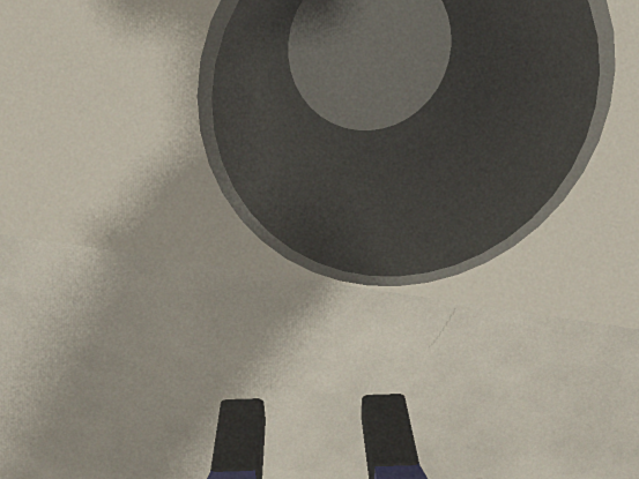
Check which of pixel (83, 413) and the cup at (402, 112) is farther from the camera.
pixel (83, 413)
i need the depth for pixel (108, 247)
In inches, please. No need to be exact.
9
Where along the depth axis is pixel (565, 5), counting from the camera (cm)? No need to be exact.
11
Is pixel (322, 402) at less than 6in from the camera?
No.
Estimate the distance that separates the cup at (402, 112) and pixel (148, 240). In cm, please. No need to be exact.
11
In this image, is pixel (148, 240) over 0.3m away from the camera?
No.
